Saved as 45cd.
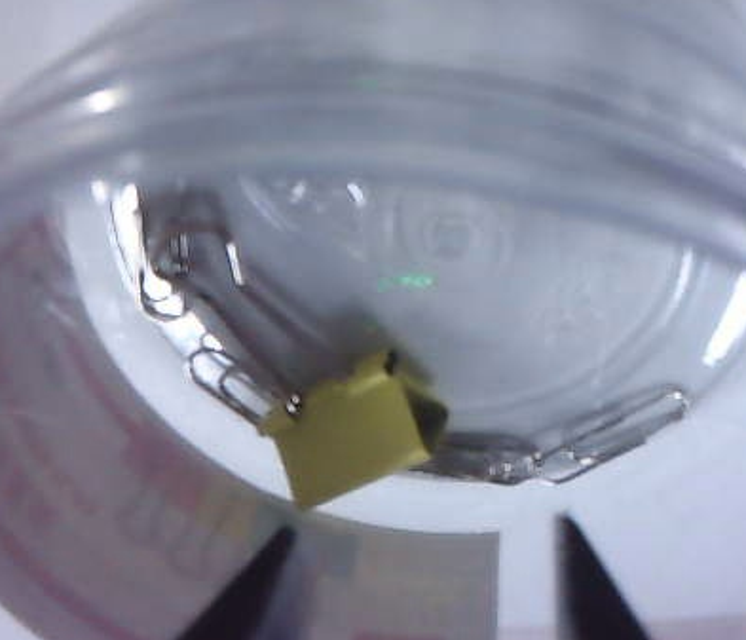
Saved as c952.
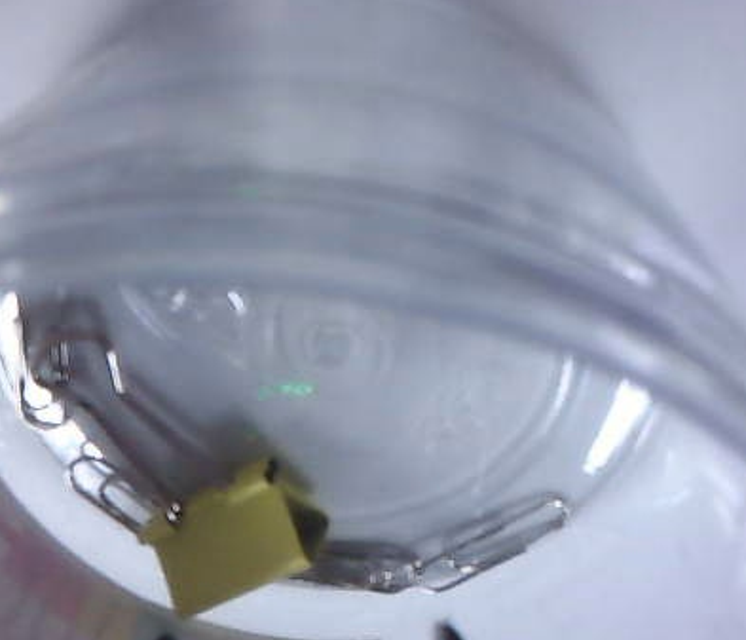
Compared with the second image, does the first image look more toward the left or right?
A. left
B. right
A. left
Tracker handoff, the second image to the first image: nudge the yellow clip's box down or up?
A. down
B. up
B. up
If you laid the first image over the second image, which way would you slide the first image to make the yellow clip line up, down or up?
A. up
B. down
B. down
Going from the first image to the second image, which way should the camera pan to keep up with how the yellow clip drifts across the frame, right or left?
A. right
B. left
B. left
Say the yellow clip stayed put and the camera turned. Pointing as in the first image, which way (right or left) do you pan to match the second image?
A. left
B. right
B. right
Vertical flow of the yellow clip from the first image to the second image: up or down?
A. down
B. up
A. down
